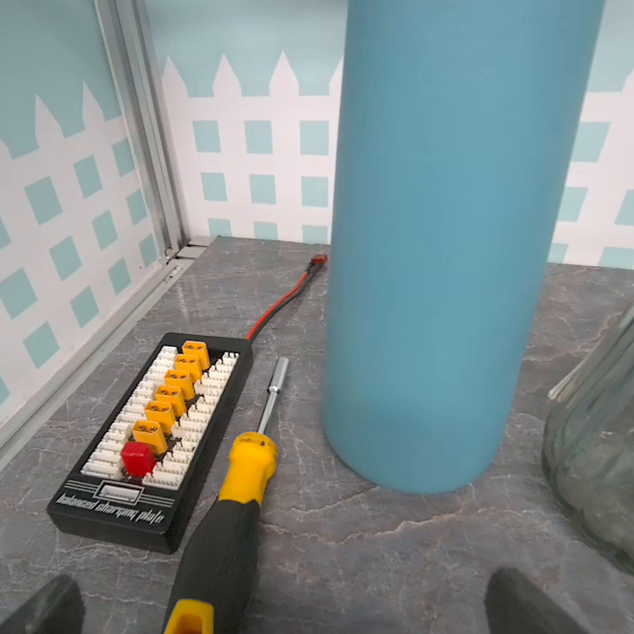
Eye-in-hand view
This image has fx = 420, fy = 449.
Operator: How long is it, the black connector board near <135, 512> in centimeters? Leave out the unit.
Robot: 13.2
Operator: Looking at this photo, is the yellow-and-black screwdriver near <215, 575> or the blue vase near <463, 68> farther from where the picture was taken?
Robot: yellow-and-black screwdriver
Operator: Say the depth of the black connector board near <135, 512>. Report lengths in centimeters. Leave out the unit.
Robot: 20.3
